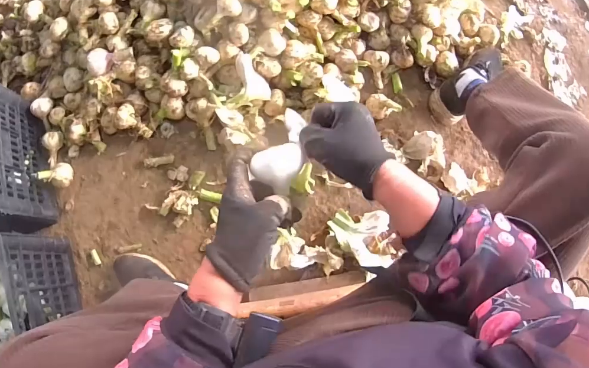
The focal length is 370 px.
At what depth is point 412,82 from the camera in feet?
2.454

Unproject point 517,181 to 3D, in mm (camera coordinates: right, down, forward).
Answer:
(298, -4, 416)

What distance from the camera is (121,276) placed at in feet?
2.137

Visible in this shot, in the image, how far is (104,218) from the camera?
0.694 m

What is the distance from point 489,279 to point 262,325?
22.6 centimetres

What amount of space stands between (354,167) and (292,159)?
0.217ft

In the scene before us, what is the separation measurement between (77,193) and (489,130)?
2.703 feet

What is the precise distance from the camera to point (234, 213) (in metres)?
0.354

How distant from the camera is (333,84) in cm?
67.1

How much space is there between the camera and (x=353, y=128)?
0.370 m

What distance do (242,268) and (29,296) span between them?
43.8cm

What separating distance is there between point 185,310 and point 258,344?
8.0cm

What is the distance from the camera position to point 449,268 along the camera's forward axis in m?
0.327

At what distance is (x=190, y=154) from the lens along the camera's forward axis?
71.9 cm

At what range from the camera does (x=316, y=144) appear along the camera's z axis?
37.1cm

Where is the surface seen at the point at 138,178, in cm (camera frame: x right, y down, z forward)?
(-32.6, -1.2, 71.3)

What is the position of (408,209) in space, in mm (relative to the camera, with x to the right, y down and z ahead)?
(116, 26, 357)
